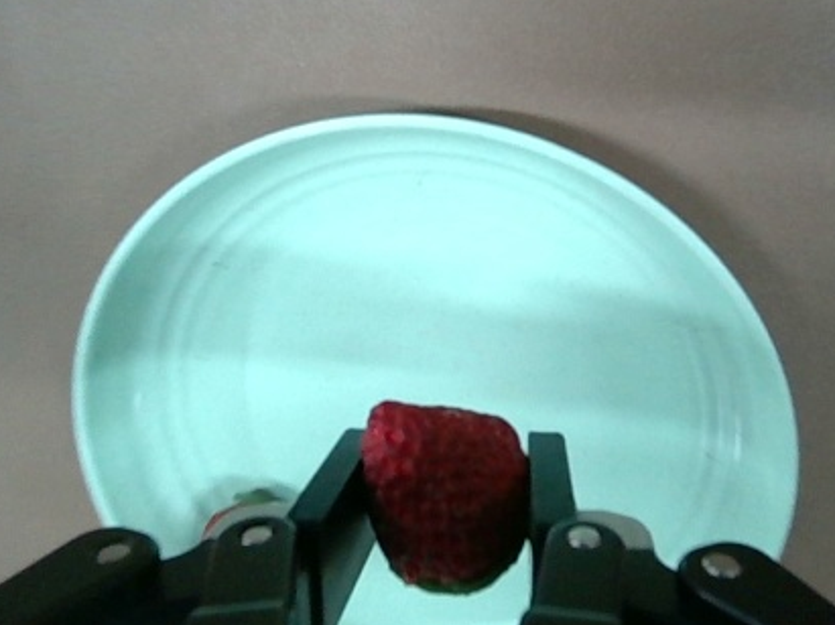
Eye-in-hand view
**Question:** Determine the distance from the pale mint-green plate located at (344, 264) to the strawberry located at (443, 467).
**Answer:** ~0.104 meters

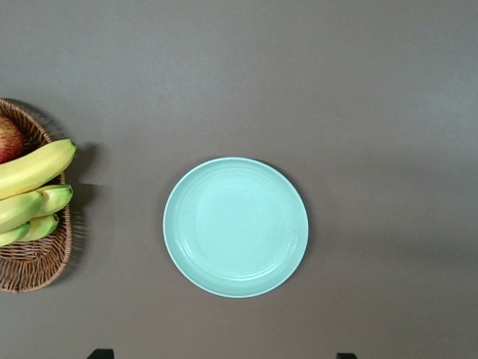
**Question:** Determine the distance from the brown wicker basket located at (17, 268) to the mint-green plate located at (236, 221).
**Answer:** ~0.345 meters

